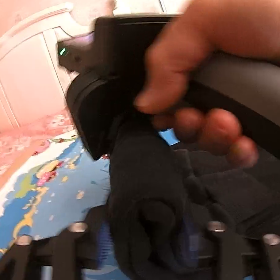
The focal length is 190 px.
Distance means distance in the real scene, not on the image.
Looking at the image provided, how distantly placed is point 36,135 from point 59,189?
0.657m

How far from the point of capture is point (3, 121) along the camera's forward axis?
4.119ft

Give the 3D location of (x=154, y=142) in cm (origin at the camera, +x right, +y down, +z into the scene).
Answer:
(0.9, 0.2, 11.3)

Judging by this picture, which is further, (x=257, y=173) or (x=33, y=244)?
(x=257, y=173)

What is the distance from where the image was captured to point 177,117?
10.4 centimetres

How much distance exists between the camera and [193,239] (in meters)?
0.071

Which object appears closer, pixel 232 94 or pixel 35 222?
pixel 232 94

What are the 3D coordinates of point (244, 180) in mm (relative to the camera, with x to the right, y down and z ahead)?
(147, 57, 233)

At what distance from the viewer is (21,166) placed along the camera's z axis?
58.7 cm

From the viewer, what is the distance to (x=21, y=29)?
88.5 cm

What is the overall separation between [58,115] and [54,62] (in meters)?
0.325

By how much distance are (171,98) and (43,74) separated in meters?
1.183

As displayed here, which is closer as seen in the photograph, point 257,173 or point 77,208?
point 257,173

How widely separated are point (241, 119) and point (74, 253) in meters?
0.093

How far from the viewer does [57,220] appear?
30.1 centimetres

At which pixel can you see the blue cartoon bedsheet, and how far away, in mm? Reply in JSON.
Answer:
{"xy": [32, 204], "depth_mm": 375}

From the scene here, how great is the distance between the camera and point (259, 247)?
6.2cm

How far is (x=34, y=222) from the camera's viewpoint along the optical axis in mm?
312

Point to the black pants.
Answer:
(149, 188)
